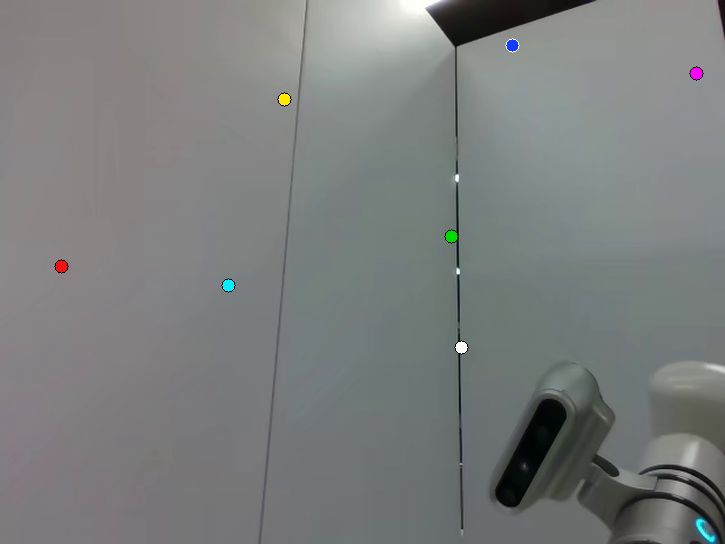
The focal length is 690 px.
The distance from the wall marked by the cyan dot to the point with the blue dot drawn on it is 72.6 cm.
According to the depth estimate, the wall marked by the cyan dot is 61.6 cm from the camera.
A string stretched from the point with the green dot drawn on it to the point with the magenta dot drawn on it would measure 39.4 cm.
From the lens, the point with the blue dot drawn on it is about 111.7 cm away.
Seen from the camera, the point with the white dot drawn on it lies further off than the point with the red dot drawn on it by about 53.0 cm.
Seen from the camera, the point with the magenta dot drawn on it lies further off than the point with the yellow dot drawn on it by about 19.8 cm.
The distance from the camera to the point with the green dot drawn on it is 105.1 cm.
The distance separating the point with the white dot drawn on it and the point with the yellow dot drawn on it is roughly 46.1 cm.
